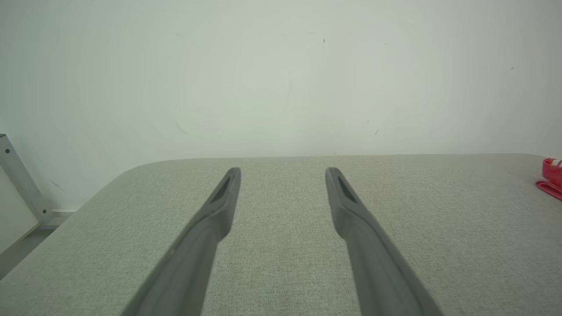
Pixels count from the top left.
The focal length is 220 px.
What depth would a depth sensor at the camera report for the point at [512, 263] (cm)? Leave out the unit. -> 21.4
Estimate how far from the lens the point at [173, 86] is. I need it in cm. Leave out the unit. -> 54.6
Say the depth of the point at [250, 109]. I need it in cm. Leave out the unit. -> 57.9
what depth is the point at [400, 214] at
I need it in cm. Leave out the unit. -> 28.0
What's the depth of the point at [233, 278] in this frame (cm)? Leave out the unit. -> 21.1
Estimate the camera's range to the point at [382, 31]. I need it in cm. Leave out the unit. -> 51.5
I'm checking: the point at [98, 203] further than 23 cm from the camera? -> yes
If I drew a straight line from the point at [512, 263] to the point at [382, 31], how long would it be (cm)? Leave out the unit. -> 51.1
